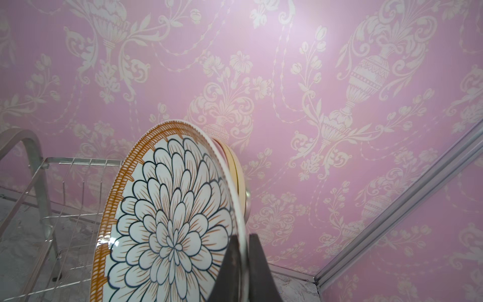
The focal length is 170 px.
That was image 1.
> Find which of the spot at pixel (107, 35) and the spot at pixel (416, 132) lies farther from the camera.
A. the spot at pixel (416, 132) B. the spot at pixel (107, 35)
A. the spot at pixel (416, 132)
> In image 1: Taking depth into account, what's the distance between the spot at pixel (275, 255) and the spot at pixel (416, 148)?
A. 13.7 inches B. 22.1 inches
B. 22.1 inches
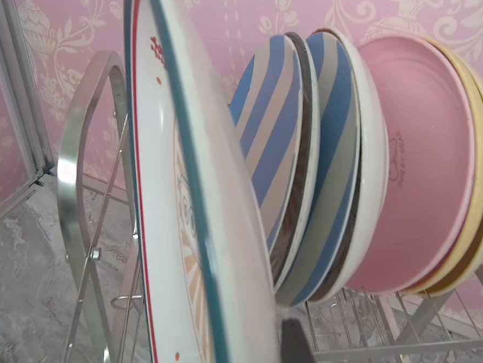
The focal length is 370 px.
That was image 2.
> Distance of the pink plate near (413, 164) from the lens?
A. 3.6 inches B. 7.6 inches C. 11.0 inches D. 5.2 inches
C. 11.0 inches
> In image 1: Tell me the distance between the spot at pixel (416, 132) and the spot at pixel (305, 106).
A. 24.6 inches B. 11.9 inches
B. 11.9 inches
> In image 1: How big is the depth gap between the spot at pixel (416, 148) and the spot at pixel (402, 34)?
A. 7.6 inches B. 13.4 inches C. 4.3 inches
C. 4.3 inches
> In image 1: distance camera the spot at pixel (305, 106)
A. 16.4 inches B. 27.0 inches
A. 16.4 inches
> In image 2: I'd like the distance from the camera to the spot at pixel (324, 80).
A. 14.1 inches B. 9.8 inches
B. 9.8 inches
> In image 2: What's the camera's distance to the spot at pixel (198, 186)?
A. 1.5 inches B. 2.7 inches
B. 2.7 inches
